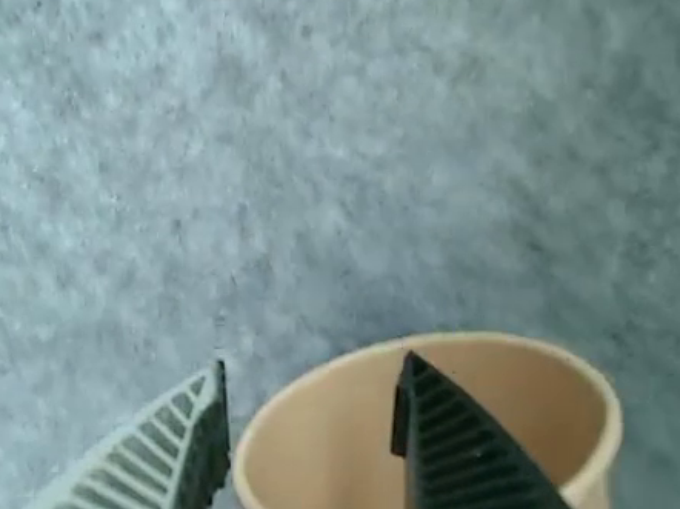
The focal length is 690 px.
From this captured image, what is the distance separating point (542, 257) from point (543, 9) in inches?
2.44

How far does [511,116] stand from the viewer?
18.3 cm

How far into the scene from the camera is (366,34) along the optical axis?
17.9 cm

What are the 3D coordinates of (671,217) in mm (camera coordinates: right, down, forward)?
(86, -9, 187)

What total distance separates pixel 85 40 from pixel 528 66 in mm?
110

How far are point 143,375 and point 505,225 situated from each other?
102 millimetres

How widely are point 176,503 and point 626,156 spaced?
0.477ft

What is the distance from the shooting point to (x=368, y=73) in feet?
0.59

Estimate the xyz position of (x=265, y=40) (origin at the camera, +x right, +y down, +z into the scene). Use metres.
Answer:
(-0.019, -0.053, 0.176)

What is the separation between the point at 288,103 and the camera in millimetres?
178

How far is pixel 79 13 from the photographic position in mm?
171

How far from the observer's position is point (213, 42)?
0.17 metres

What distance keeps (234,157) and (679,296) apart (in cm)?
12.2

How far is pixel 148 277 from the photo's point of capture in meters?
0.18

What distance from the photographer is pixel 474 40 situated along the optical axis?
0.18m

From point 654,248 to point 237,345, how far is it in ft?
0.37

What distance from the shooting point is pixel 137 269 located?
0.583 feet

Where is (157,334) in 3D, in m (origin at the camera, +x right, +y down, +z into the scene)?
(-0.047, 0.021, 0.177)
